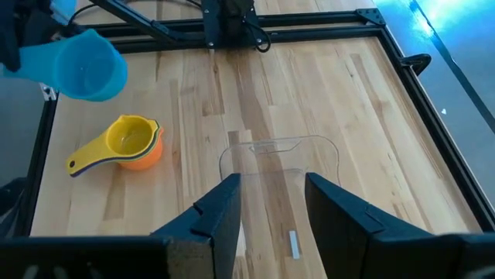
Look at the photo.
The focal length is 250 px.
Prompt: Looking at the gripper, is the yellow cup at pixel x=130, y=136 off to its left or its right?
Response: Left.

Prompt: Along the line the hand is pointing, how far ahead of the fingertips does the yellow cup at pixel x=130, y=136 lie? Roughly is fine.
Response: 29 cm.

